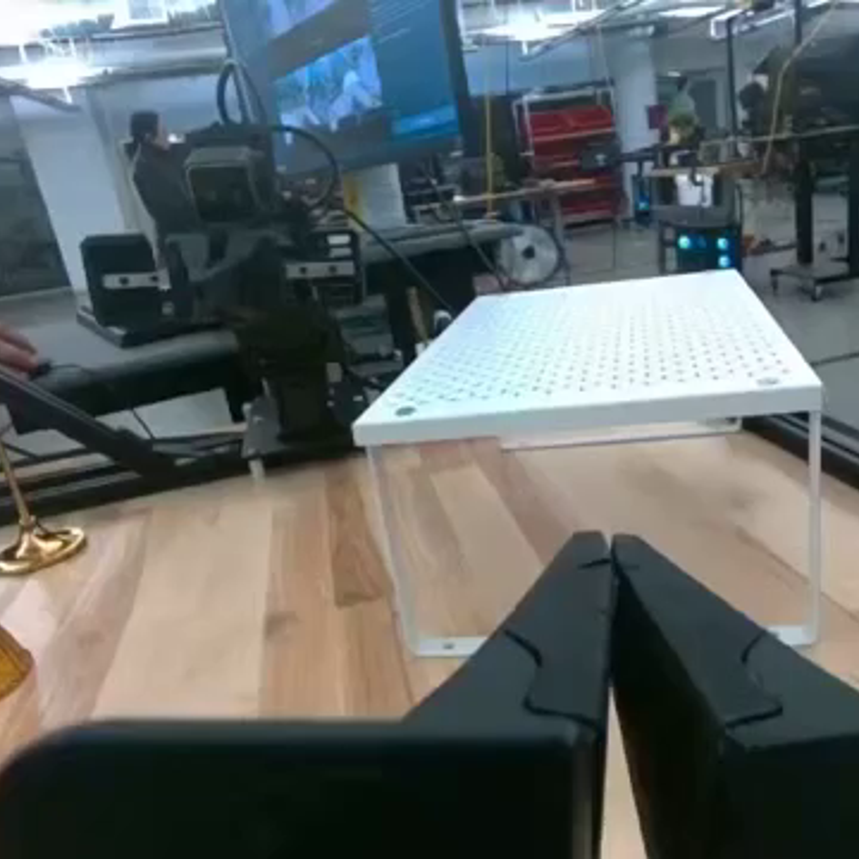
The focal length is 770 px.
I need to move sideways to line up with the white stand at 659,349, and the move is 5.8 cm right.
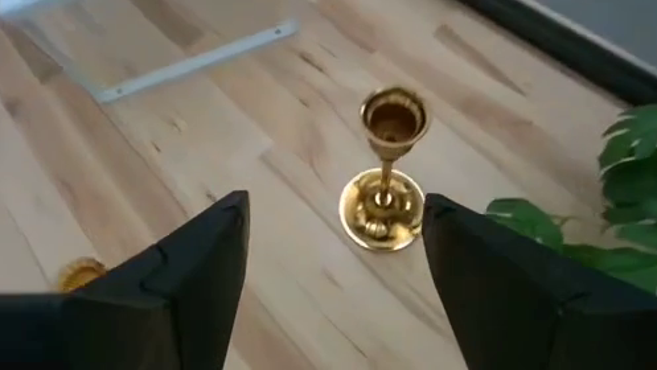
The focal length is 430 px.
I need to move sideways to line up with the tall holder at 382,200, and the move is 5.8 cm right.
